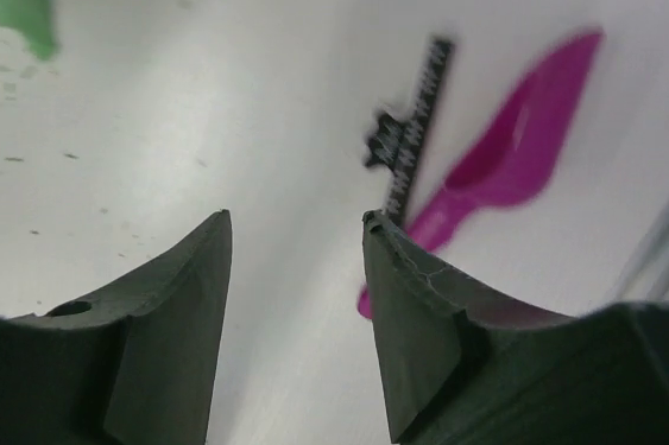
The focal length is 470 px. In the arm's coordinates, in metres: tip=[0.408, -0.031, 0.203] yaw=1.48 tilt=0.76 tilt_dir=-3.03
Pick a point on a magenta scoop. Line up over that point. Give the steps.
Magenta scoop: pixel (507, 167)
Where the gripper would land: (347, 154)
Offset right in the picture ≈ 0.093 m
Offset up in the picture ≈ 0.001 m
Picture right, in the arm's axes = (cos(yaw), sin(yaw)) = (cos(1.48), sin(1.48)) = (0.091, 0.996)
Picture up, in the arm's axes = (-sin(yaw), cos(yaw)) = (-0.996, 0.091)
Move = offset right · picture right + offset up · picture up = 0.093 · (0.091, 0.996) + 0.001 · (-0.996, 0.091) = (0.007, 0.093) m
Target = tip + move = (0.408, -0.031) + (0.007, 0.093) = (0.415, 0.062) m
Distance to move = √(0.007² + 0.093²) = 0.093 m
Lined up before the move (within 0.02 m)? 0.093 ≥ 0.02, so no
